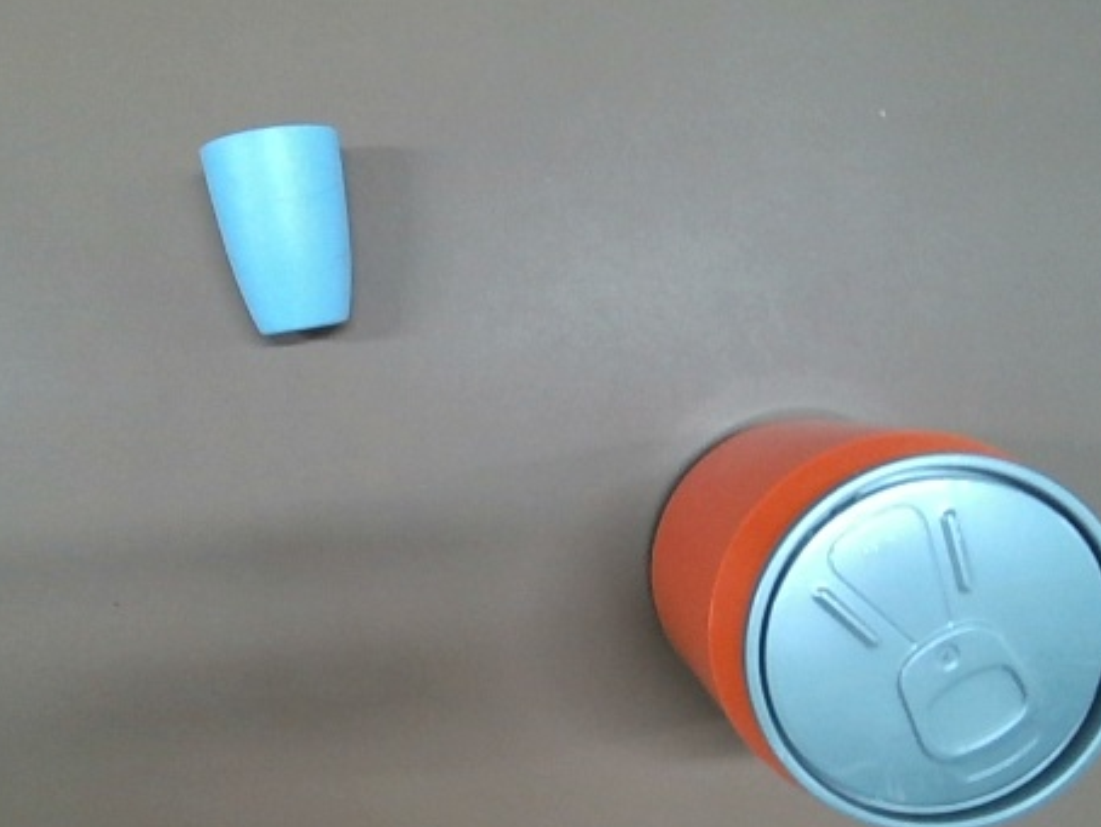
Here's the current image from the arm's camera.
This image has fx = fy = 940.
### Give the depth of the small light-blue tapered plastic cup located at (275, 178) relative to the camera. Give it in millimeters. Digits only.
507

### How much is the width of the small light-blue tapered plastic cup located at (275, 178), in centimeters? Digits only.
7.0

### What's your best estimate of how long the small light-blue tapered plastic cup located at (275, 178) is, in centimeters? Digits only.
10.9

